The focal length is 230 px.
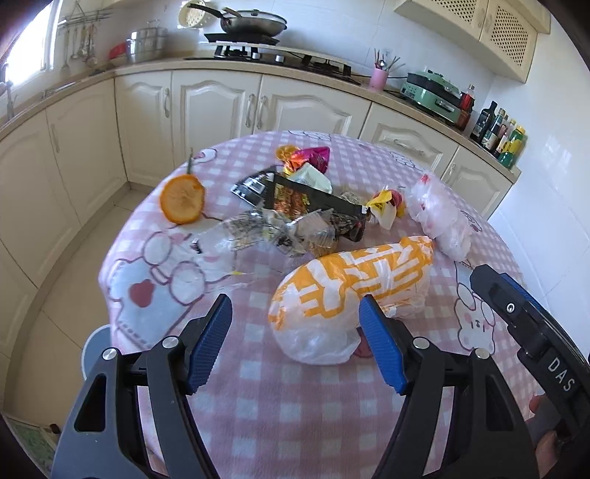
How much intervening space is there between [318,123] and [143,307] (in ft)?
2.714

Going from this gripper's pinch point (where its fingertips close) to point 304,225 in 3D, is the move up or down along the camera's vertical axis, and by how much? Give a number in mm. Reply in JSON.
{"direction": "up", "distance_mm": 43}

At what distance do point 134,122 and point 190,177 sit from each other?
1125mm

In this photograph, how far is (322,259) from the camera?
14.1cm

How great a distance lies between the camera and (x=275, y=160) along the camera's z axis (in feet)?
0.935

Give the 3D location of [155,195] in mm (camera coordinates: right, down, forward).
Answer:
(-141, -45, 197)

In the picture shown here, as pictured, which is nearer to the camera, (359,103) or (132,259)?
(132,259)

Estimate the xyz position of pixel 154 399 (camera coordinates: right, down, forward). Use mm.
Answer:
(-40, 45, 44)

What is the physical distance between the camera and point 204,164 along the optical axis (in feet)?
0.808

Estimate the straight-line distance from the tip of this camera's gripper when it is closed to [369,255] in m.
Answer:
0.054

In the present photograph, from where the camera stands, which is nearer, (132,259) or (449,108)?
(132,259)

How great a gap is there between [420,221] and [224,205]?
0.195 m

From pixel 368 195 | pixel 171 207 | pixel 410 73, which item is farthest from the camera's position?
pixel 410 73

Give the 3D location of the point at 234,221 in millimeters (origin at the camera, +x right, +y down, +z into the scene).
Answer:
(-39, -12, 143)

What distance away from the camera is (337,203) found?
0.203 metres

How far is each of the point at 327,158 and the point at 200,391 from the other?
0.240m

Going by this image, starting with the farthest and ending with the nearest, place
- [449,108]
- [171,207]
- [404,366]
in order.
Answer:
[449,108] → [171,207] → [404,366]

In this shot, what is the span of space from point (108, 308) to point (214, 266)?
0.091 meters

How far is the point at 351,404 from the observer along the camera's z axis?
109mm

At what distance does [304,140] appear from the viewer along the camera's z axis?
34.5cm

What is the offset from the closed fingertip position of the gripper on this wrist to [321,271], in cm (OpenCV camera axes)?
(1.6, -1.6, 0.1)

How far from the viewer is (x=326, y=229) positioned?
0.461ft

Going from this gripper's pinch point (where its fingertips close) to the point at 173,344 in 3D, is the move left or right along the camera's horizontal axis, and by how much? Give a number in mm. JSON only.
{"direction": "left", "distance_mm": 45}

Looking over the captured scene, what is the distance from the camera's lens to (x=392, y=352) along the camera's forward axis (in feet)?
0.238

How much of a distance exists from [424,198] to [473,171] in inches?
33.52

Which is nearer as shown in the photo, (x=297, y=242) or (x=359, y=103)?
(x=297, y=242)

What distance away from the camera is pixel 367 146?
0.401 metres
